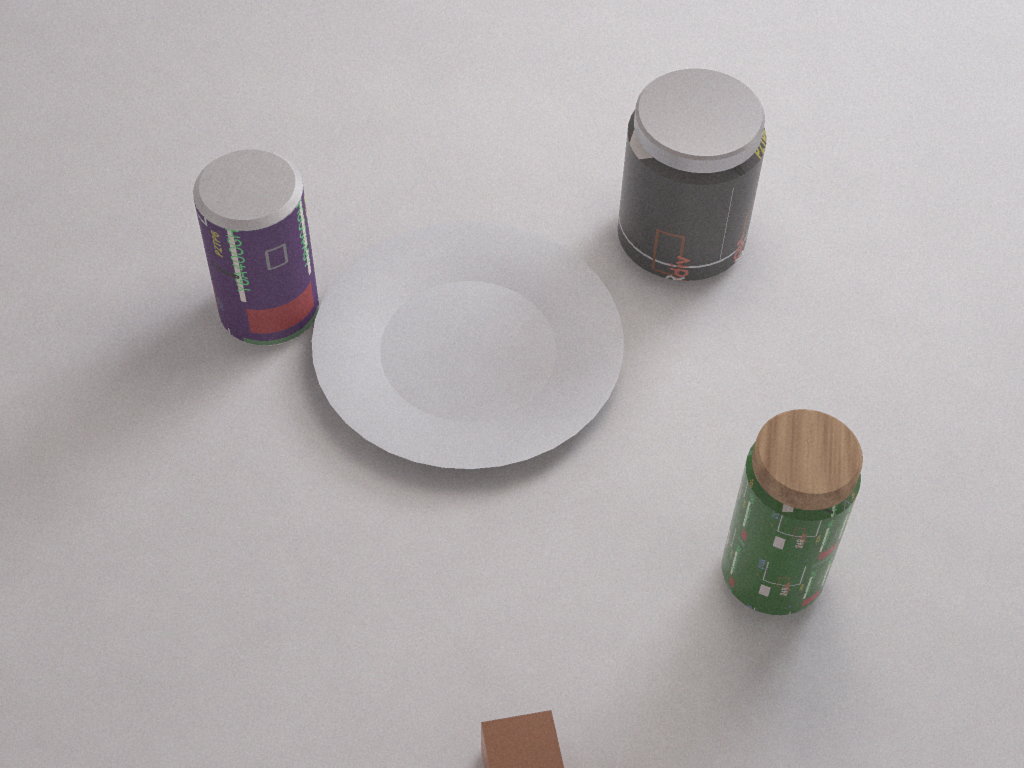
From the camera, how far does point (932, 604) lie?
924mm

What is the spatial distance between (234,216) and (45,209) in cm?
23.1

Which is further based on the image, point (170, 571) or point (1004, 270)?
point (1004, 270)

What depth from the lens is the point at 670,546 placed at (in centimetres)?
94.5

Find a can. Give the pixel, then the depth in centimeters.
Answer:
(257, 246), 94.4 centimeters

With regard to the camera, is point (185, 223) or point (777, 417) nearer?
point (777, 417)

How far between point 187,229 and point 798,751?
53.8cm

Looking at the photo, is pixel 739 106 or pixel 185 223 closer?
pixel 739 106

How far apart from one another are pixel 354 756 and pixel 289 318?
11.47 inches

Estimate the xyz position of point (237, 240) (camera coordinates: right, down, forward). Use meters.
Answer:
(-0.164, -0.086, 0.939)

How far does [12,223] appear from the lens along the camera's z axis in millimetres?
1087

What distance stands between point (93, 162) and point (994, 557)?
0.669 meters

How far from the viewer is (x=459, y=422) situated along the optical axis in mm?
989

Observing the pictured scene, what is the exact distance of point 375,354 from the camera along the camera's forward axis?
101.9cm

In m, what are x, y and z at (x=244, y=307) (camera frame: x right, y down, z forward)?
(-0.169, -0.048, 0.992)

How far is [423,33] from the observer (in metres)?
1.207

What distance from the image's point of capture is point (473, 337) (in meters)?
1.030

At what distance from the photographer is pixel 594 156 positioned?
113.3 centimetres
